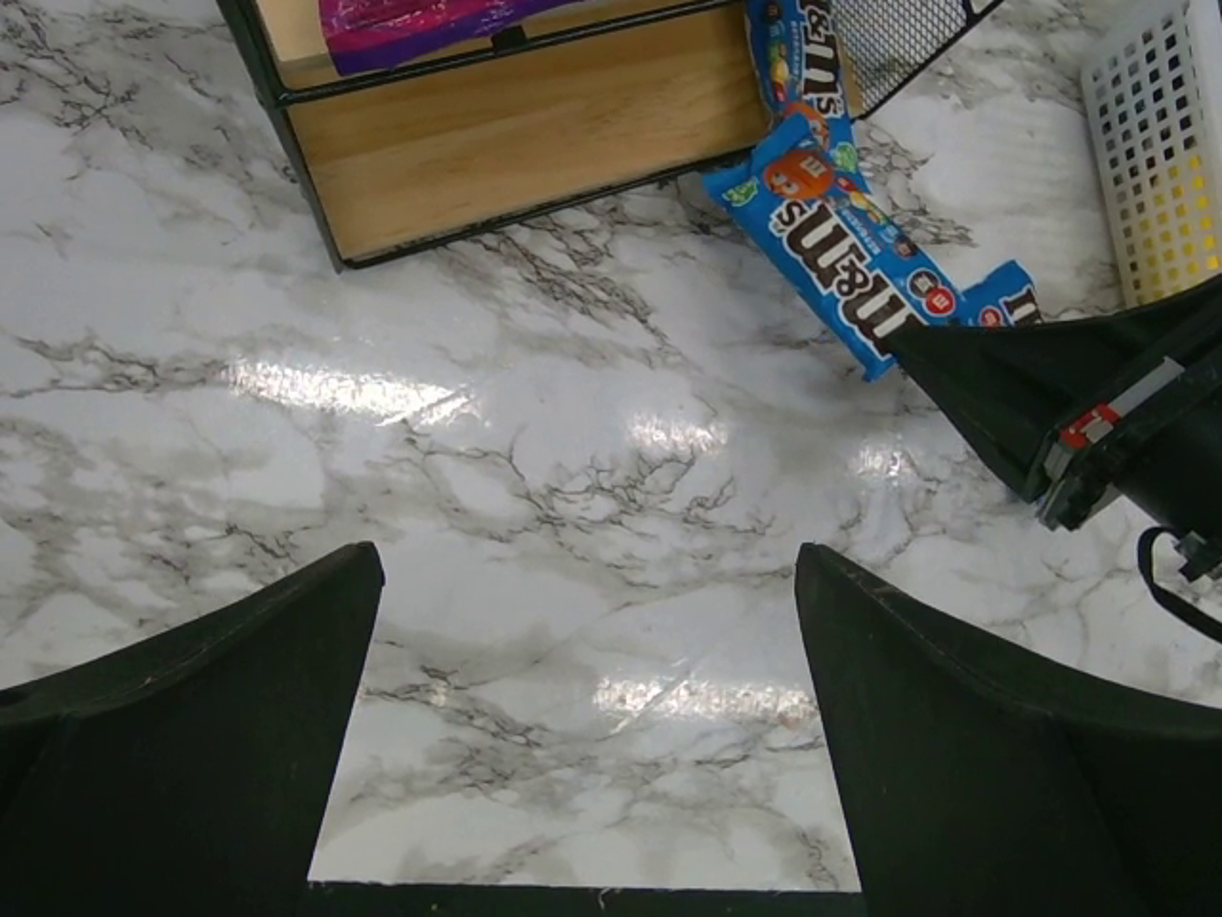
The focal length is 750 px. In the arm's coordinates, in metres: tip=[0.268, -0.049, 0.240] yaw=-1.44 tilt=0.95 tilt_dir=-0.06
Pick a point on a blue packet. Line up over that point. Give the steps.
Blue packet: at (860, 272)
Spot straight below the gripper: (489, 528)
Error right in the picture ≈ 0.156 m
Error up in the picture ≈ 0.114 m
Picture right, in the arm's axes = (cos(yaw), sin(yaw)) = (cos(-1.44), sin(-1.44)) = (0.130, -0.991)
Picture up, in the arm's axes = (-sin(yaw), cos(yaw)) = (0.991, 0.130)
Move = error right × picture right + error up × picture up = 0.156 × (0.130, -0.991) + 0.114 × (0.991, 0.130) = (0.133, -0.140) m
Goal = tip + move = (0.268, -0.049) + (0.133, -0.140) = (0.401, -0.189) m
Length of the move = √(0.133² + (-0.140)²) = 0.193 m
Already lined up (within 0.02 m)? 0.193 ≥ 0.02, so no
